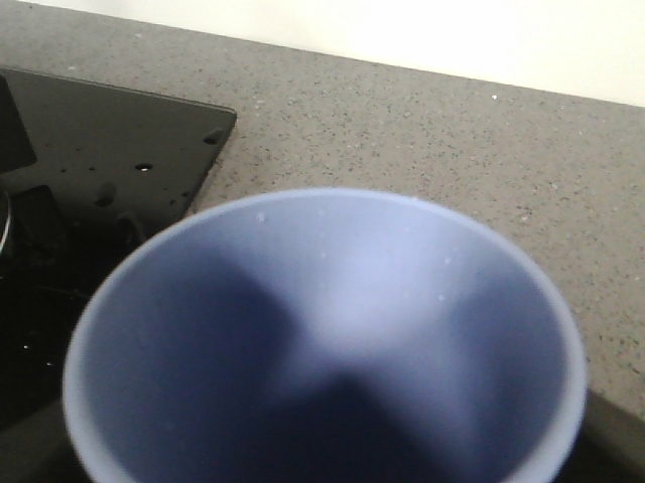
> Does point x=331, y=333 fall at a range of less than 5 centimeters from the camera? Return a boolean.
false
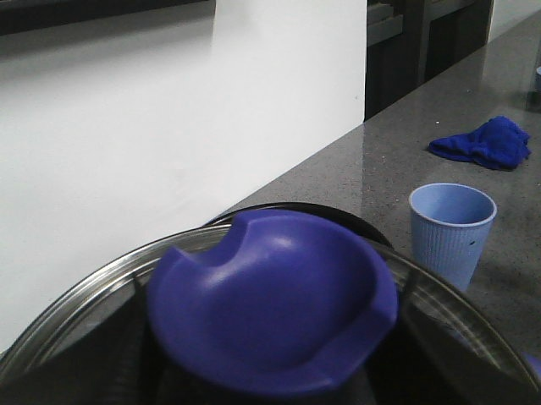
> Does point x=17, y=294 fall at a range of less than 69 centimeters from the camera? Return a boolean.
true
